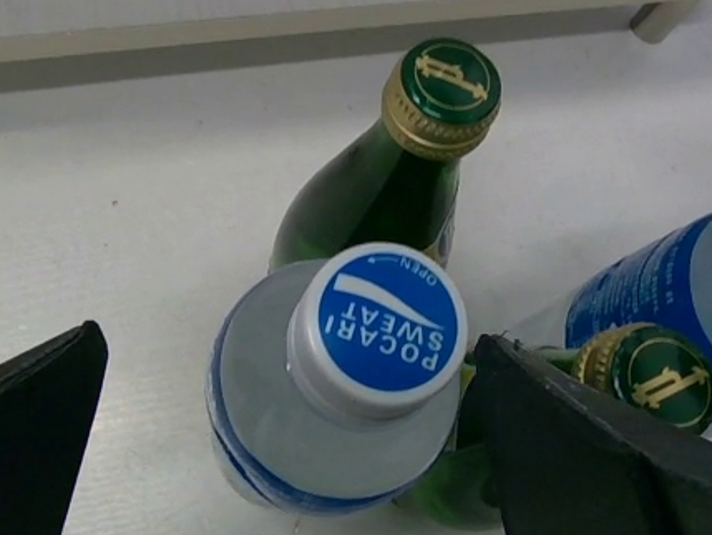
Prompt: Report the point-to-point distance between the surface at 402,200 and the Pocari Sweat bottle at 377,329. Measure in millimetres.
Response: I get 85 mm.

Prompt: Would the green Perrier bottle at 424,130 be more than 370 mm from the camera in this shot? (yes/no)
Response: no

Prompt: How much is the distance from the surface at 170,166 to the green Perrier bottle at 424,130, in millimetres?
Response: I'd say 211 mm.

